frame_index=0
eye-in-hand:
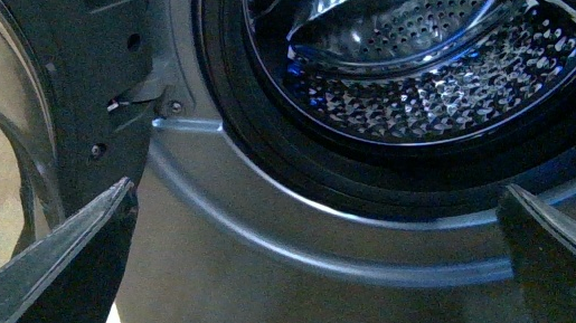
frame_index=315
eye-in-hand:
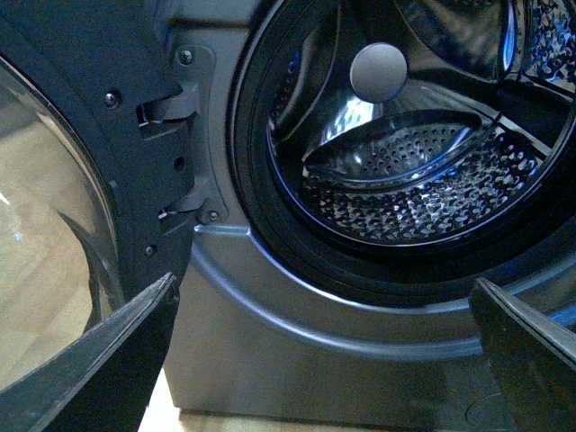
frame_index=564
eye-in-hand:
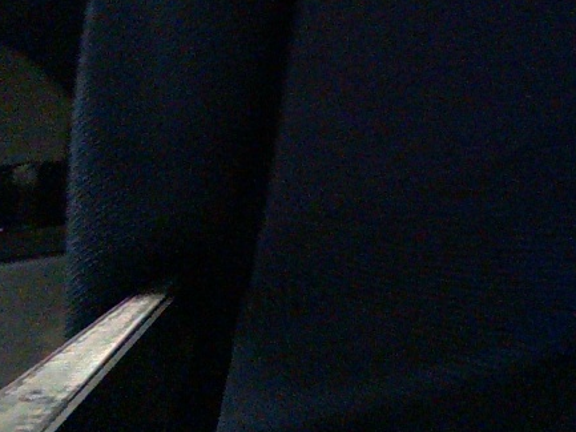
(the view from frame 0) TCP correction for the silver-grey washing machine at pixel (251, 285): 3.1 cm left, 31.8 cm down
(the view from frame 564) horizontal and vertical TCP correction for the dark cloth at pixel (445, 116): 0.3 cm right, 3.3 cm up
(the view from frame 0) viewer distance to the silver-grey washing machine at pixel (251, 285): 46.1 cm
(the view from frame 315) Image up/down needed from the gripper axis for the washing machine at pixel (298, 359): Down
